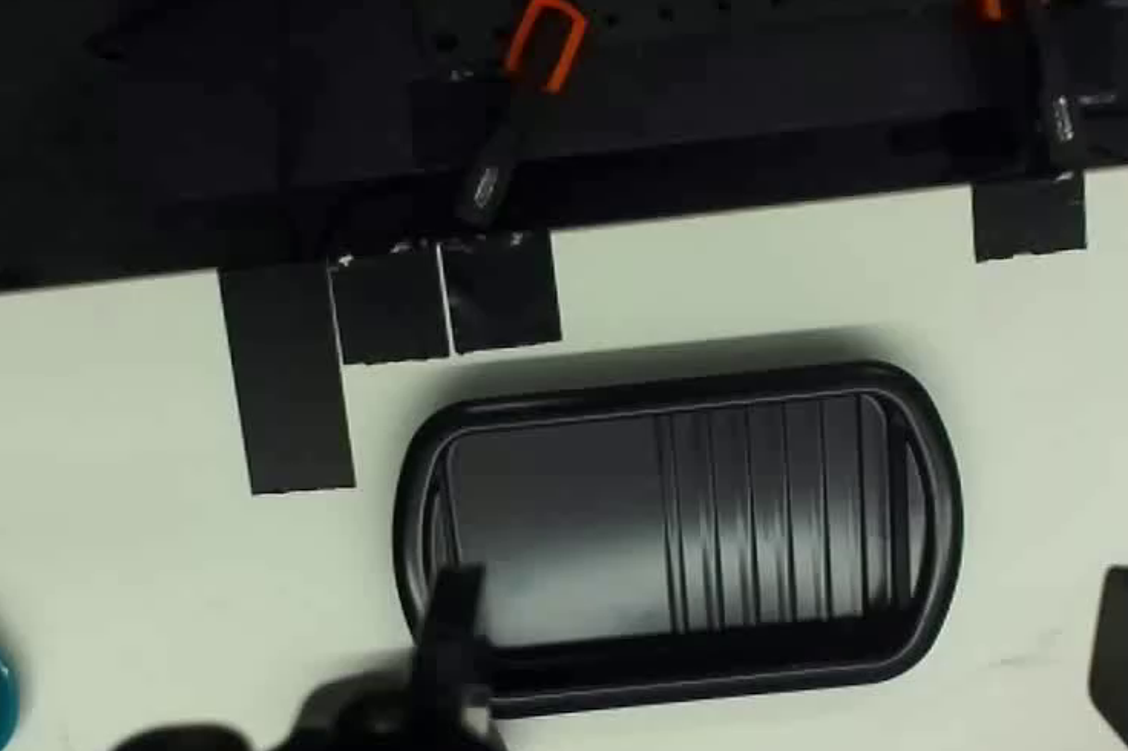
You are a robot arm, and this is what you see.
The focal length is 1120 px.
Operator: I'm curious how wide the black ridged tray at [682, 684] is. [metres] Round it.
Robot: 0.15 metres
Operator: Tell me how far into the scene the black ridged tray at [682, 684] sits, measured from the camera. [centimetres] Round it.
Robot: 53 centimetres
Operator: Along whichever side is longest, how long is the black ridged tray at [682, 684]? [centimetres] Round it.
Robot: 26 centimetres
